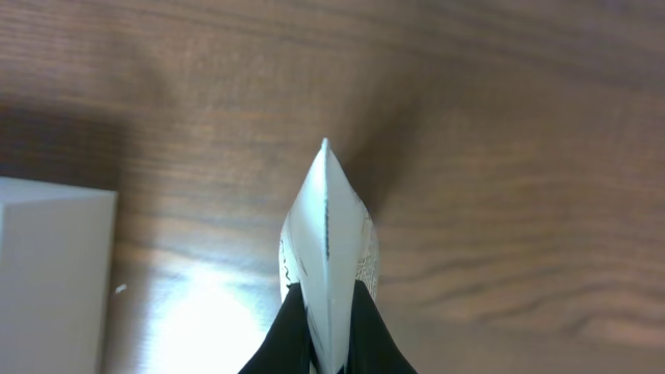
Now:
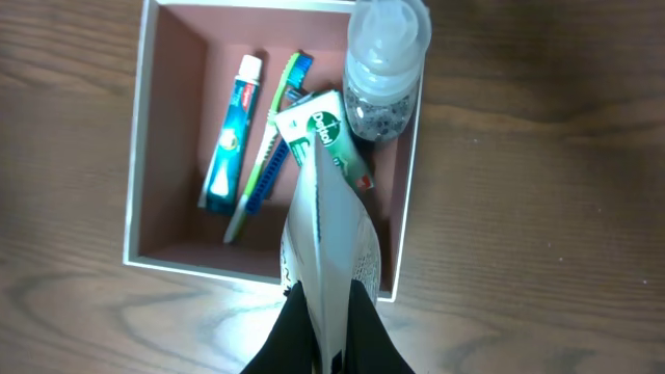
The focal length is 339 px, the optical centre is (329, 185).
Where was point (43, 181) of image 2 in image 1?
out of view
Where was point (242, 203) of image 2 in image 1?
out of view
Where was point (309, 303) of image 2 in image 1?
on the gripper
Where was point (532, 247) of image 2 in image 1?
out of view
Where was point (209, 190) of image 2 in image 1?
out of view
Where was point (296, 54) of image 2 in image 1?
out of view
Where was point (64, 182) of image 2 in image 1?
out of view
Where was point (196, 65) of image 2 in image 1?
out of view
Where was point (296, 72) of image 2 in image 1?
out of view
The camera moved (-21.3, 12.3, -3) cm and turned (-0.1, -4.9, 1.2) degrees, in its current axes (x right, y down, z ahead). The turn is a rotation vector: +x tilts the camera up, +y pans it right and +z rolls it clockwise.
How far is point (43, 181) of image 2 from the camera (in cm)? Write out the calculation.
Match in image 1: out of view, so can't triangulate
Estimated depth ≈ 33.9 cm
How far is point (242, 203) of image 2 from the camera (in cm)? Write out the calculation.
Match in image 1: out of view, so can't triangulate
Estimated depth ≈ 30.8 cm
